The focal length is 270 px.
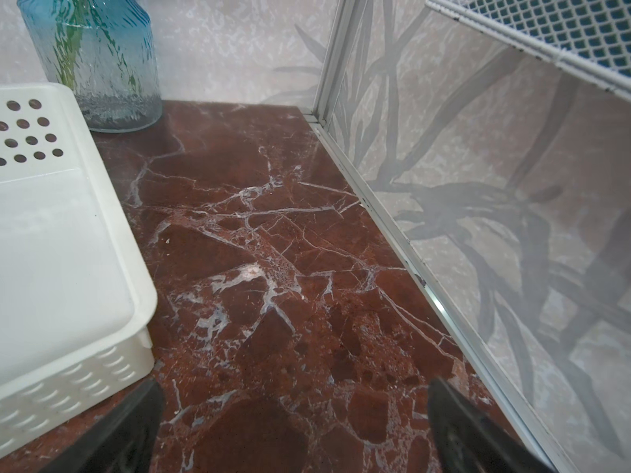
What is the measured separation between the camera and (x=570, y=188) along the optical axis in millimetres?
261

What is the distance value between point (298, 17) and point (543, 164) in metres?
0.415

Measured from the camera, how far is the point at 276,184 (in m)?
0.352

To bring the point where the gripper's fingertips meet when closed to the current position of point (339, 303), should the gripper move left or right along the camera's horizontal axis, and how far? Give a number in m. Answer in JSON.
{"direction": "right", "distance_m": 0.030}

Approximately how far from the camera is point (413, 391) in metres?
0.229

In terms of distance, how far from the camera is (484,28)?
0.190 meters

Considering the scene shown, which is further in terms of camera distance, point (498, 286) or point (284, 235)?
point (498, 286)

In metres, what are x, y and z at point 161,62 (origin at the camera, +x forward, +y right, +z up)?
(0.405, -0.247, 0.258)

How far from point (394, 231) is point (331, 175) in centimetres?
11.9

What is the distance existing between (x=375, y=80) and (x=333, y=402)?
443 mm

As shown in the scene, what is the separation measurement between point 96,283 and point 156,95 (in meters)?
0.261

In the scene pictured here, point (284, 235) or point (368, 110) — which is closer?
point (284, 235)

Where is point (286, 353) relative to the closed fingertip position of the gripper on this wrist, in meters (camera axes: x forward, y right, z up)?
(0.123, -0.017, -0.039)

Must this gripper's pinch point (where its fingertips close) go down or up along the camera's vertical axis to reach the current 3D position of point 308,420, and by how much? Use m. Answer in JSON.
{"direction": "down", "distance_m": 0.074}

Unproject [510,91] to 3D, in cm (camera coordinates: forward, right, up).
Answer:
(29.1, 19.7, 13.8)

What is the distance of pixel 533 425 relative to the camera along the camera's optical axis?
26.4 cm

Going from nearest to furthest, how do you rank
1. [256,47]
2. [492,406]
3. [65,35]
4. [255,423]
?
[255,423] → [492,406] → [65,35] → [256,47]

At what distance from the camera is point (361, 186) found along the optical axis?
1.415ft

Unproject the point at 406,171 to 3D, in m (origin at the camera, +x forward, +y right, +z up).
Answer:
(0.415, 0.135, 0.091)

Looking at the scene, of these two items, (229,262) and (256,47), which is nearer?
(229,262)

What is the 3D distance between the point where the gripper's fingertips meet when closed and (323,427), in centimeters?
12.6

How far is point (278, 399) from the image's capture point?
0.195m

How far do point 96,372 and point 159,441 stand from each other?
0.215ft

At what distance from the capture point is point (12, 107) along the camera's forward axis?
0.212 meters

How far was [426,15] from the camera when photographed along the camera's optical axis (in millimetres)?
362

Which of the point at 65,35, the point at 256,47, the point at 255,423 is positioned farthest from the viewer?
the point at 256,47

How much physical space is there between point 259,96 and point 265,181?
246mm
